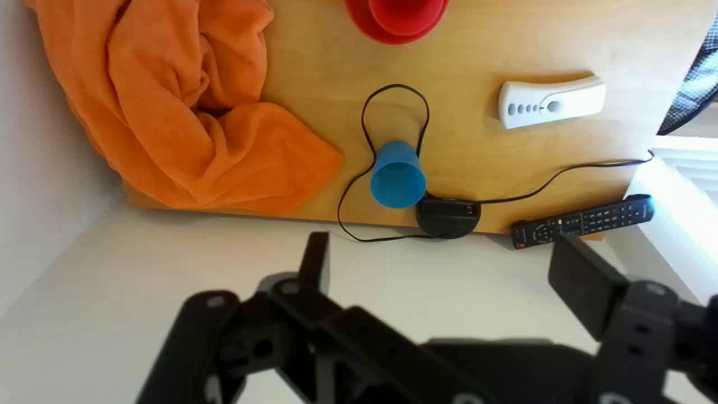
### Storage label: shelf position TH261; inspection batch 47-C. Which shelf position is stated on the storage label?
Shelf position TH261.

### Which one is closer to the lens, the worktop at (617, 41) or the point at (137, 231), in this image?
worktop at (617, 41)

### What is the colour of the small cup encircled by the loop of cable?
The small cup is blue.

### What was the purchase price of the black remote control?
The photograph does not show what the black remote control cost.

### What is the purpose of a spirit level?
A spirit level is used to determine whether a surface is horizontal or vertical.

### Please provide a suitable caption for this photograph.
A robotic gripper is positioned near a wooden surface holding assorted household items.

